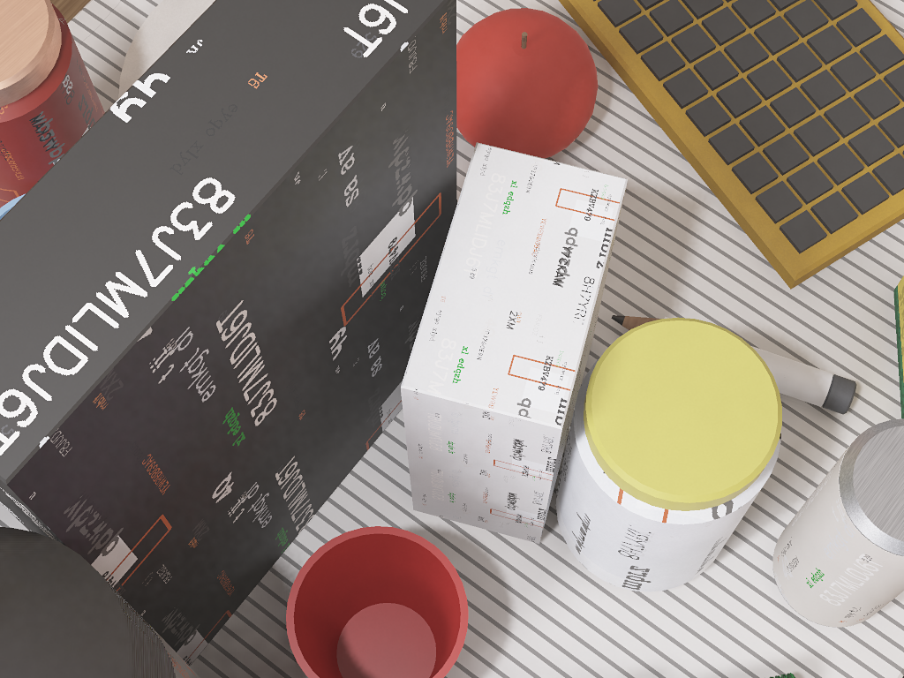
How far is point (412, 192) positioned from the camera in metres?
0.526

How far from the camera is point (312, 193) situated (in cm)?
44.9

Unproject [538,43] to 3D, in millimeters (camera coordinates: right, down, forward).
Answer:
(40, -137, 693)

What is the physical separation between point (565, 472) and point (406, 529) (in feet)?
0.311

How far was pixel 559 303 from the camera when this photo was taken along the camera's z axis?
0.541m

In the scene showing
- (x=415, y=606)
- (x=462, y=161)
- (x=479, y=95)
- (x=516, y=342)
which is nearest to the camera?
(x=516, y=342)

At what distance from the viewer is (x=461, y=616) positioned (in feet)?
1.894

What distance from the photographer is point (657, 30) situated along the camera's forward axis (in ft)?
2.480

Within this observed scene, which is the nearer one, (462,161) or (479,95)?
(479,95)

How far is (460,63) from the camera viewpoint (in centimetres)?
70.3

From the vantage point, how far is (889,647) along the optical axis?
0.655 metres

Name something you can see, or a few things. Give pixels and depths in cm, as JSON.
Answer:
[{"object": "jar", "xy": [666, 452], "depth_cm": 54.3}, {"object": "box", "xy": [507, 339], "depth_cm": 53.6}]

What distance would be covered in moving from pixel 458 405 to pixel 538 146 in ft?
0.701

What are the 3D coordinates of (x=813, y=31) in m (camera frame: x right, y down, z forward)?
(0.184, -0.156, 0.758)

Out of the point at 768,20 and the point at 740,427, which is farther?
the point at 768,20

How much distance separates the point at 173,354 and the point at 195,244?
0.118 feet

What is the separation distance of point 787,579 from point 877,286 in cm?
16.2

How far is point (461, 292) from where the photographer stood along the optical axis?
0.543 meters
